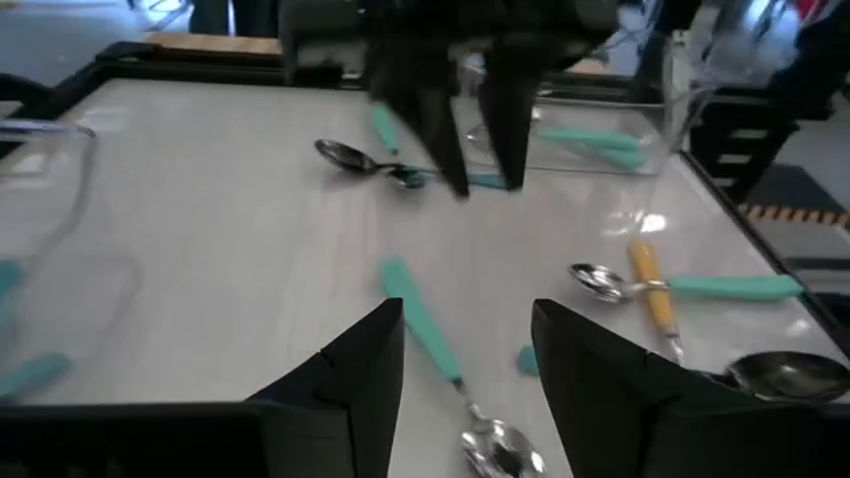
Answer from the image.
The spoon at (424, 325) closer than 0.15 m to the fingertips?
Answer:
no
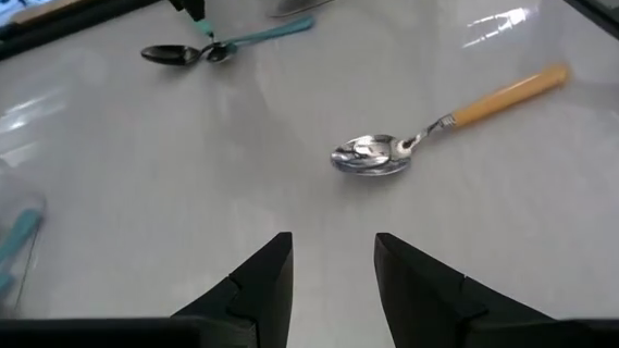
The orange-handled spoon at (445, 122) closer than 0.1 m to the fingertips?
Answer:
no
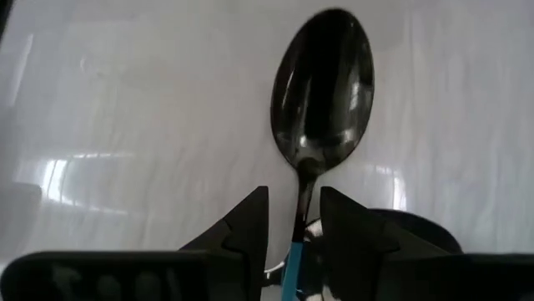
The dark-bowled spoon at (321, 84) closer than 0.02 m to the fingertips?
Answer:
no
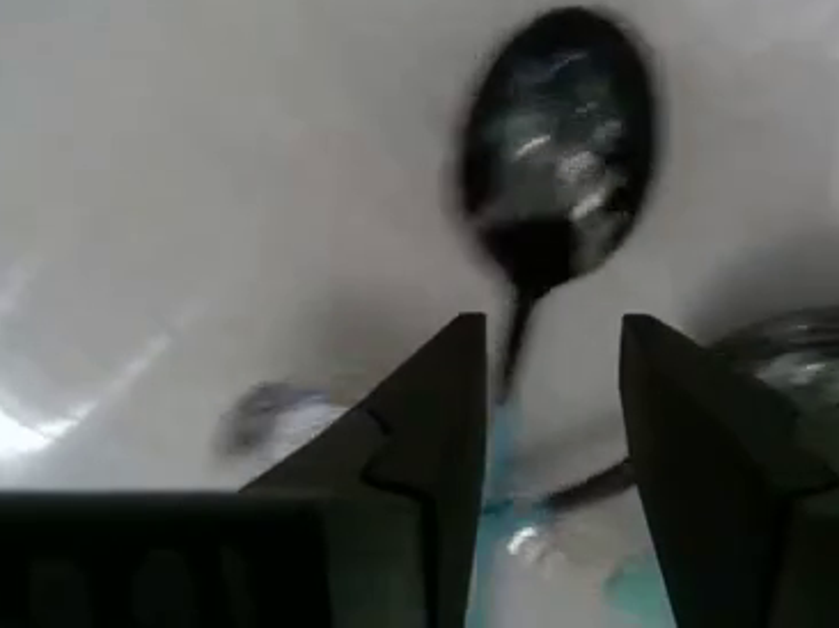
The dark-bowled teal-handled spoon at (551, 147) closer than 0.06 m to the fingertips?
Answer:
yes
